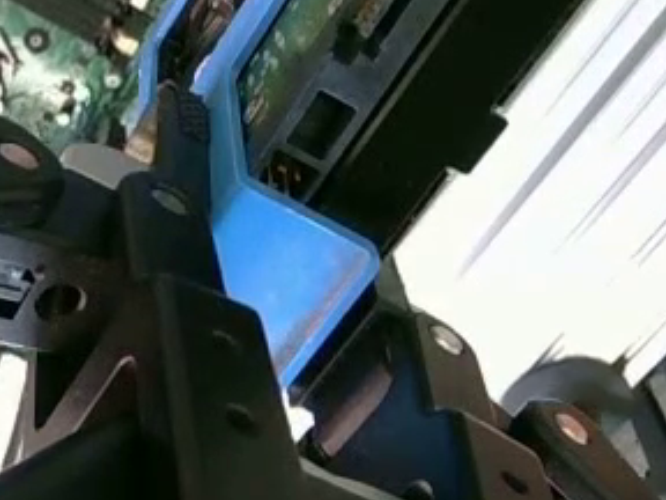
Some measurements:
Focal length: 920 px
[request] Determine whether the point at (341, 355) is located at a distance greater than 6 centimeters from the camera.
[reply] Yep.
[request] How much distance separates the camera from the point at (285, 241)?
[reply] ~13.6 centimeters.
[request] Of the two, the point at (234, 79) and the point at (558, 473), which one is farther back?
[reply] The point at (234, 79).
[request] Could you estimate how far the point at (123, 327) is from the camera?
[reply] ~9.7 centimeters.
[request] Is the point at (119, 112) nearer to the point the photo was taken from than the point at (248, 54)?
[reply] Nope.
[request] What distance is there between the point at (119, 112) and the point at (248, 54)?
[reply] ~27.4 centimeters.
